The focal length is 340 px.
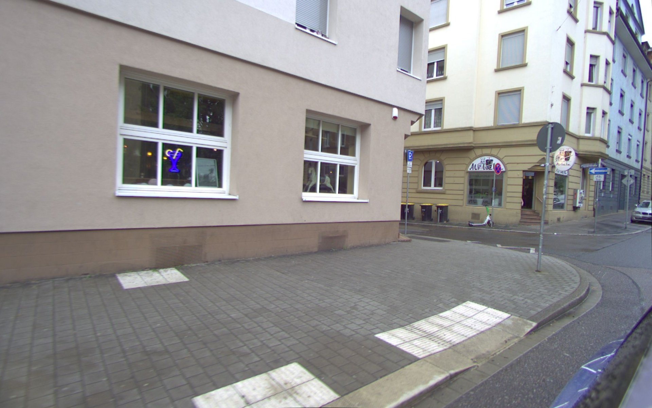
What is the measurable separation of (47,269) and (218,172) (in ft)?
10.4

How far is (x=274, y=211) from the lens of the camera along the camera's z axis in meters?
7.30

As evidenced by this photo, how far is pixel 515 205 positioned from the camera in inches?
728

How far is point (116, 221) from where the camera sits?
5.46 m

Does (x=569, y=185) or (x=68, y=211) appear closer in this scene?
(x=68, y=211)

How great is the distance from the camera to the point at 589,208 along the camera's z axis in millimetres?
23120

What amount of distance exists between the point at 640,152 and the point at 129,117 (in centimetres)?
4372

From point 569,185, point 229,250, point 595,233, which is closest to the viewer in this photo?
point 229,250

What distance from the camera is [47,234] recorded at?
492 centimetres

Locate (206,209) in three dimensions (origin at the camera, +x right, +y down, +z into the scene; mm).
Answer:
(-2177, 180, 6387)

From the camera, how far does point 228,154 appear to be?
696cm

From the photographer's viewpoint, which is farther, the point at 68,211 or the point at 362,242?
the point at 362,242

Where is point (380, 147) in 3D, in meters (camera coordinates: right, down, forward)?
(1.61, -1.39, 9.29)

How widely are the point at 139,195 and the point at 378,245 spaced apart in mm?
5772

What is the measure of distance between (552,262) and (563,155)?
1311 centimetres

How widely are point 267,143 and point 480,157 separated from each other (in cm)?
1647

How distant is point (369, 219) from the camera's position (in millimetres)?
9186

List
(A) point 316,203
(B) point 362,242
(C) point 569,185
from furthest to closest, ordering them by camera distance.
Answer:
(C) point 569,185
(B) point 362,242
(A) point 316,203

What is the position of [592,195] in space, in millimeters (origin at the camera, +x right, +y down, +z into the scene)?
(18589, -299, 23140)

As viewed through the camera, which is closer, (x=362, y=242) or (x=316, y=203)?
(x=316, y=203)

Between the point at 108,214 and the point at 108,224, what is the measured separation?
0.52 ft

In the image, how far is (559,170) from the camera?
19.0 m

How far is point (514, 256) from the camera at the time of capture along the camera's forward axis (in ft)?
27.0
